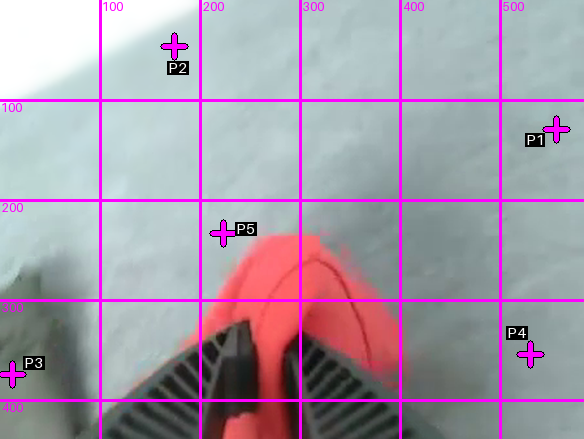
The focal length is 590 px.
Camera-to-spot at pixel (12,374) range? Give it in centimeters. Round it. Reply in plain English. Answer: I'd estimate 32 cm.
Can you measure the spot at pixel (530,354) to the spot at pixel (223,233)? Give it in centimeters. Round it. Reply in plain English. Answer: Roughly 20 cm in a straight line.
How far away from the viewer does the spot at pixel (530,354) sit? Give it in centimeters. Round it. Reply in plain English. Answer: The camera is 32 cm from the spot at pixel (530,354).
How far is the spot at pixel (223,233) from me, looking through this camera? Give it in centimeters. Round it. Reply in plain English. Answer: I'd estimate 38 cm.
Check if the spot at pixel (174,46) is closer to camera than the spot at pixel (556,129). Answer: No
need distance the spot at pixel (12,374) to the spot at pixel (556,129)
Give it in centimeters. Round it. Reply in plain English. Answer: Roughly 35 cm in a straight line.
